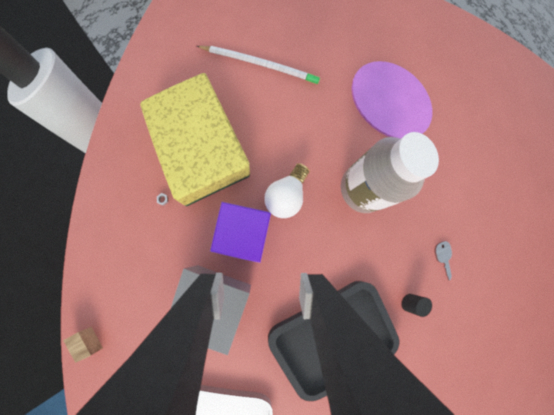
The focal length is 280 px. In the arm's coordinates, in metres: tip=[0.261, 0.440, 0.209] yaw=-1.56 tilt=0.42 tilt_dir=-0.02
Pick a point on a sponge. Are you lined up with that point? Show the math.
Sponge: pixel (194, 141)
Going straight down, the gripper lands at: (259, 266)
Gap right in the picture ≈ -0.054 m
Gap up in the picture ≈ 0.100 m
Picture right, in the arm's axes = (cos(yaw), sin(yaw)) = (cos(-1.56), sin(-1.56)) = (0.011, -1.000)
Picture up, in the arm's axes = (-sin(yaw), cos(yaw)) = (1.000, 0.011)
Move = gap right × picture right + gap up × picture up = -0.054 × (0.011, -1.000) + 0.100 × (1.000, 0.011) = (0.099, 0.055) m
New position = tip + move = (0.261, 0.440) + (0.099, 0.055) = (0.360, 0.495) m
Distance to move = √(0.099² + 0.055²) = 0.113 m
Lined up (within 0.02 m)? 0.113 ≥ 0.02, so no
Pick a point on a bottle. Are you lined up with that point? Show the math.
Bottle: pixel (389, 172)
Going straight down, the gripper lands at: (259, 266)
Gap right in the picture ≈ 0.084 m
Gap up in the picture ≈ 0.063 m
Picture right, in the arm's axes = (cos(yaw), sin(yaw)) = (cos(-1.56), sin(-1.56)) = (0.011, -1.000)
Picture up, in the arm's axes = (-sin(yaw), cos(yaw)) = (1.000, 0.011)
Move = gap right × picture right + gap up × picture up = 0.084 × (0.011, -1.000) + 0.063 × (1.000, 0.011) = (0.064, -0.083) m
New position = tip + move = (0.261, 0.440) + (0.064, -0.083) = (0.325, 0.357) m
Distance to move = √(0.064² + (-0.083)²) = 0.105 m
Lined up (within 0.02 m)? 0.105 ≥ 0.02, so no
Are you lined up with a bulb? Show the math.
Bulb: pixel (287, 193)
Going straight down, the gripper lands at: (259, 266)
Gap right in the picture ≈ 0.021 m
Gap up in the picture ≈ 0.058 m
Picture right, in the arm's axes = (cos(yaw), sin(yaw)) = (cos(-1.56), sin(-1.56)) = (0.011, -1.000)
Picture up, in the arm's axes = (-sin(yaw), cos(yaw)) = (1.000, 0.011)
Move = gap right × picture right + gap up × picture up = 0.021 × (0.011, -1.000) + 0.058 × (1.000, 0.011) = (0.058, -0.020) m
New position = tip + move = (0.261, 0.440) + (0.058, -0.020) = (0.319, 0.420) m
Distance to move = √(0.058² + (-0.020)²) = 0.061 m
Lined up (within 0.02 m)? 0.061 ≥ 0.02, so no
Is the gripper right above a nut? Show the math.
Nut: pixel (159, 197)
Going straight down, the gripper lands at: (259, 266)
Gap right in the picture ≈ -0.091 m
Gap up in the picture ≈ 0.059 m
Picture right, in the arm's axes = (cos(yaw), sin(yaw)) = (cos(-1.56), sin(-1.56)) = (0.011, -1.000)
Picture up, in the arm's axes = (-sin(yaw), cos(yaw)) = (1.000, 0.011)
Move = gap right × picture right + gap up × picture up = -0.091 × (0.011, -1.000) + 0.059 × (1.000, 0.011) = (0.058, 0.092) m
New position = tip + move = (0.261, 0.440) + (0.058, 0.092) = (0.319, 0.532) m
Distance to move = √(0.058² + 0.092²) = 0.109 m
Lined up (within 0.02 m)? 0.109 ≥ 0.02, so no
